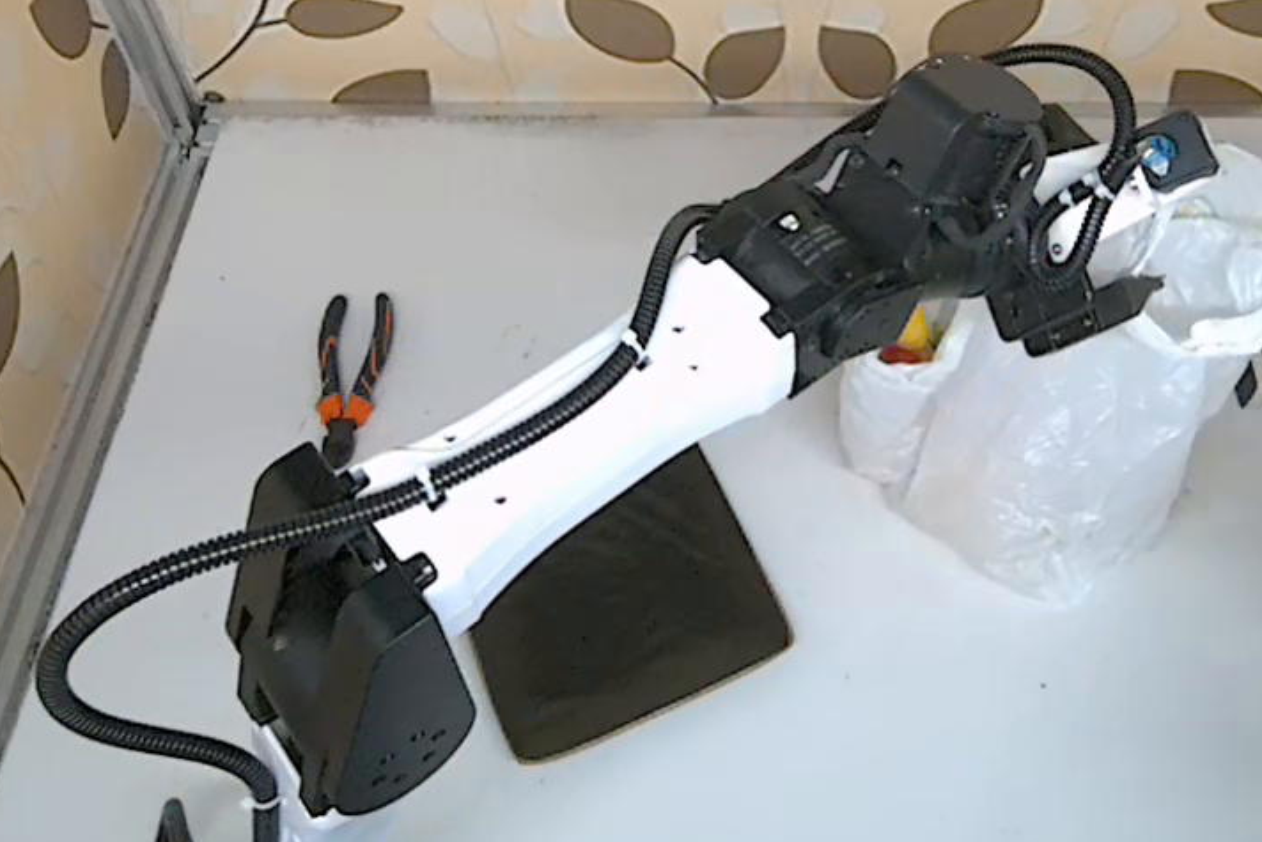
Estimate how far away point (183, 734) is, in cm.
51.1
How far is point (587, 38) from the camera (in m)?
1.21
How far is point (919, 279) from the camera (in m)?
0.58
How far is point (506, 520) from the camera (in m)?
0.48
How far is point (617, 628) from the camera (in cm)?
90.1
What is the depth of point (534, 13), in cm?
118.8
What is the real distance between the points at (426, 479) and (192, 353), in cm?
68.4
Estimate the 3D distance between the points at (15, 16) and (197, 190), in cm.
21.9
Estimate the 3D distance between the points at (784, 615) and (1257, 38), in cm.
69.7
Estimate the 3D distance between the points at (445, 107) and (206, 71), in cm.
23.1
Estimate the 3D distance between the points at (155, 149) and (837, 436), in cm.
75.9
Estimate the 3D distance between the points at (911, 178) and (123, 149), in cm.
88.2
